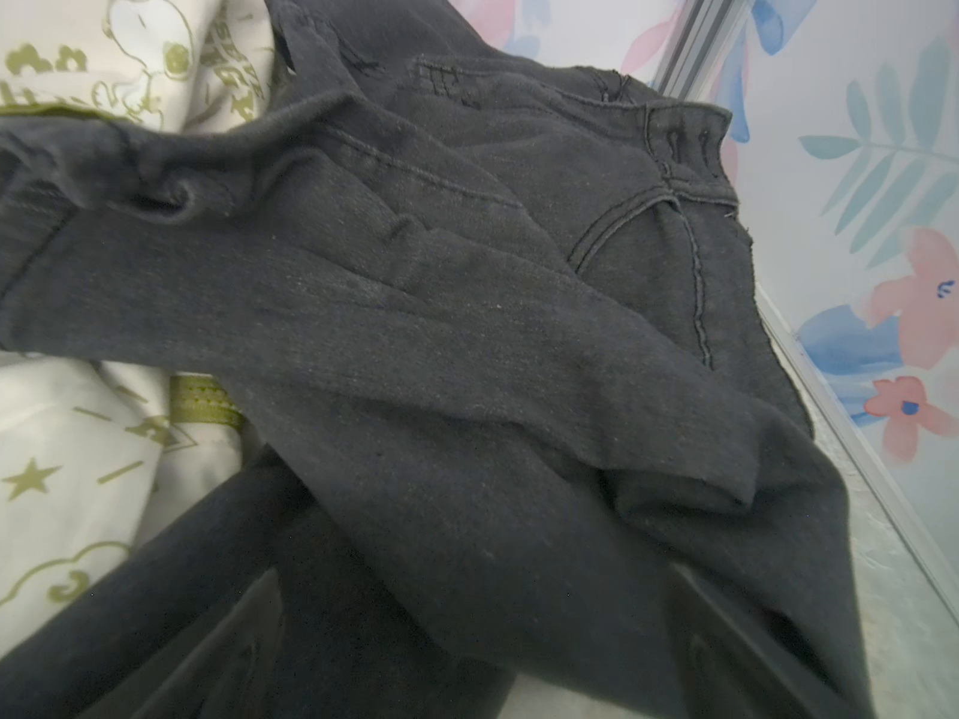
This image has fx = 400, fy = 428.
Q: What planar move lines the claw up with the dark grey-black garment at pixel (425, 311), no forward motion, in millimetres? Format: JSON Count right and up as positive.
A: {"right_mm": -15, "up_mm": 41}
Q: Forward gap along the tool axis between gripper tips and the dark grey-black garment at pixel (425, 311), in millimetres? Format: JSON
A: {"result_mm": 64}
